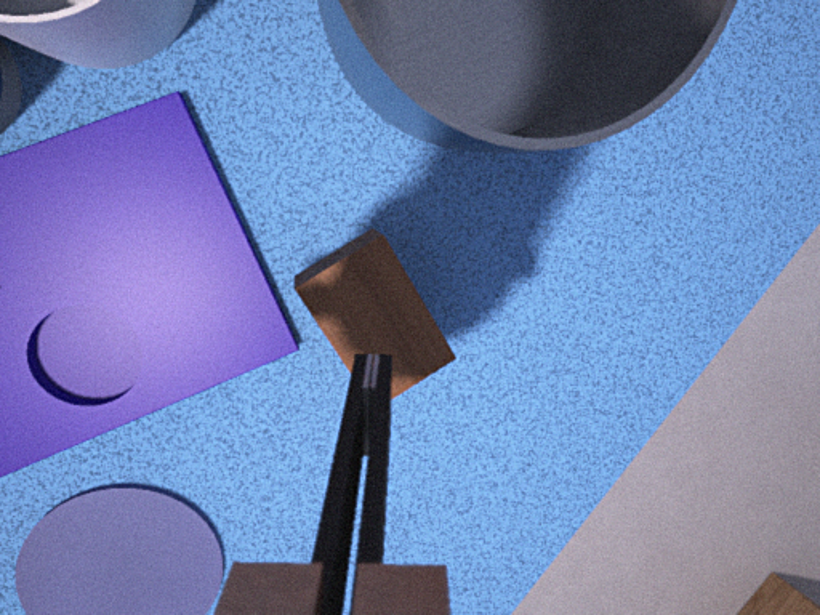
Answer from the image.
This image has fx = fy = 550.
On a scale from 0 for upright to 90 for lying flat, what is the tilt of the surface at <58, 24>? 2°
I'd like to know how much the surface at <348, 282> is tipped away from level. 0°
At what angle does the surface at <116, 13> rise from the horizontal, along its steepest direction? 90°
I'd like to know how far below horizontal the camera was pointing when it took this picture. 73°
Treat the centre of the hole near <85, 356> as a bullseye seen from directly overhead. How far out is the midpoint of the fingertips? 4 inches
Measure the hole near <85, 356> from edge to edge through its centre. 2 inches
